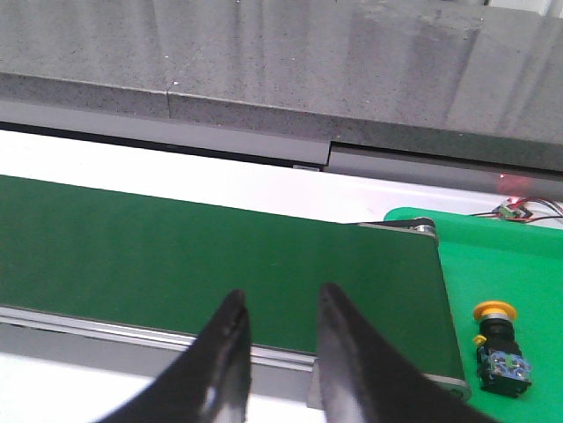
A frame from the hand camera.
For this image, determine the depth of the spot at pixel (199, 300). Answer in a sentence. The spot at pixel (199, 300) has a depth from the camera of 350 mm.
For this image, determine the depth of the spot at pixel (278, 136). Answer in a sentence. The spot at pixel (278, 136) has a depth from the camera of 592 mm.
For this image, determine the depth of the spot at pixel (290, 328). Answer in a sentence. The spot at pixel (290, 328) has a depth from the camera of 336 mm.
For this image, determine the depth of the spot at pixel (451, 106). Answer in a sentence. The spot at pixel (451, 106) has a depth from the camera of 595 mm.
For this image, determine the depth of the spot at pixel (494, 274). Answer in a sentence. The spot at pixel (494, 274) has a depth from the camera of 486 mm.
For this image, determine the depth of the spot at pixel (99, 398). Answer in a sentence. The spot at pixel (99, 398) has a depth from the camera of 354 mm.
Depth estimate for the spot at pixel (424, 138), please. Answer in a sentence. The distance from the camera to the spot at pixel (424, 138) is 554 mm.
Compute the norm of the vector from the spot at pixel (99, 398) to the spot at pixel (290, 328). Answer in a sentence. distance from the spot at pixel (99, 398) to the spot at pixel (290, 328) is roughly 167 mm
